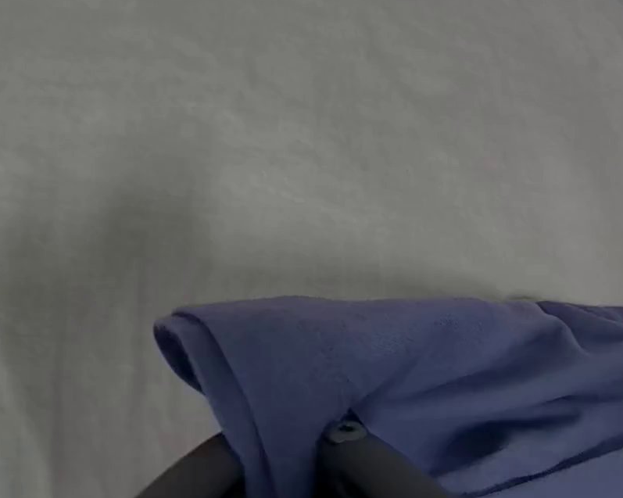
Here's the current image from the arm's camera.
Q: From where this photo was taken, how far away is the spot at (583,50)? Answer in millimeters.
A: roughly 472 mm
Q: From where this photo was taken, how far away is the spot at (424,263)? Answer in millimeters.
A: roughly 245 mm
Q: From where this photo was taken, how far away is the spot at (180,231)? Answer in millimeters.
A: roughly 204 mm
Q: From where this photo was taken, how far away is the spot at (229,23)? Answer in millimeters.
A: roughly 272 mm
Q: From where this photo was taken, how far away is the spot at (16,324)? Answer in millimeters.
A: roughly 161 mm
Q: From where this photo was taken, how far away is the spot at (91,36)? Answer in millimeters.
A: roughly 232 mm
Q: I need the actual distance from the spot at (16,324) to the spot at (142,193), not the on-screen one. Answer in millimeters.
A: roughly 87 mm
Q: How far does the camera sit from the spot at (142,193)? Answer in millimeters.
A: roughly 205 mm
